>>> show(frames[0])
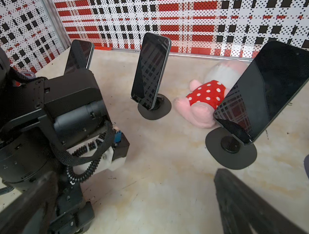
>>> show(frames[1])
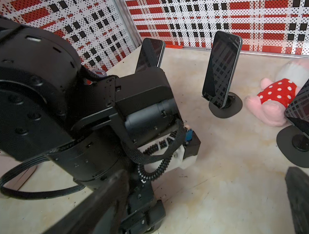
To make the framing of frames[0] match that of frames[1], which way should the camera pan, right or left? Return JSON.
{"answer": "left"}
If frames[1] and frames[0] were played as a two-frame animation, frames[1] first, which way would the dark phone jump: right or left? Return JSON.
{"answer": "left"}
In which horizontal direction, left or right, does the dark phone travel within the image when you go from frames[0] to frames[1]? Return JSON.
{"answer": "right"}
